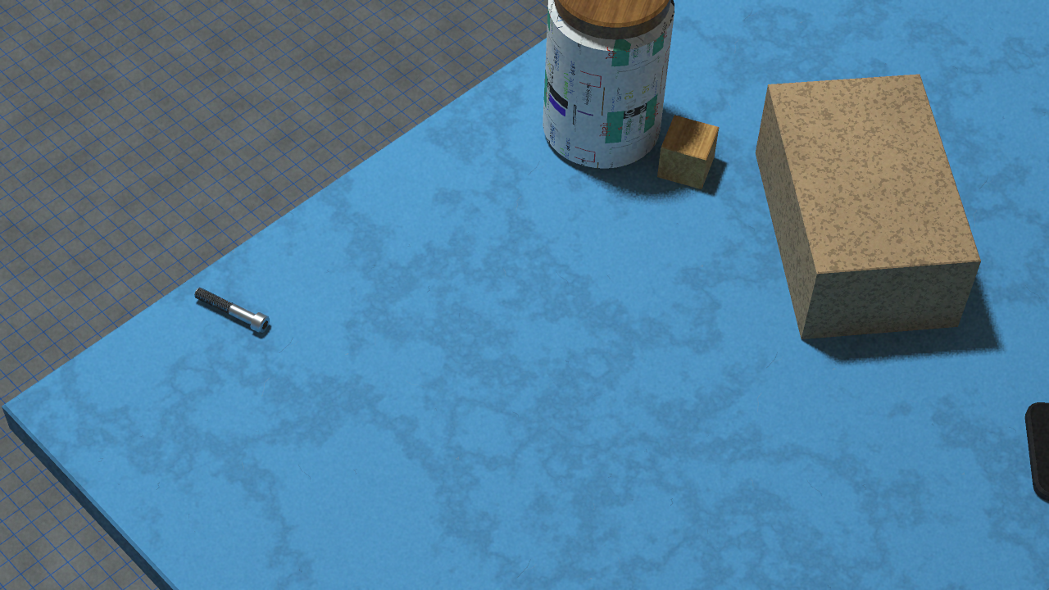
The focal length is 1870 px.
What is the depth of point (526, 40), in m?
2.66
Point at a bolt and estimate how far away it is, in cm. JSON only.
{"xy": [234, 310], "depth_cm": 122.1}
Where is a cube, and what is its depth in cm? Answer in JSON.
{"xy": [687, 152], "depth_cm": 128.2}
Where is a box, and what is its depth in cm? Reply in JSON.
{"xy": [865, 206], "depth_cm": 120.4}
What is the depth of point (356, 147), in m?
2.53
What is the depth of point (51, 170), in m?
2.50
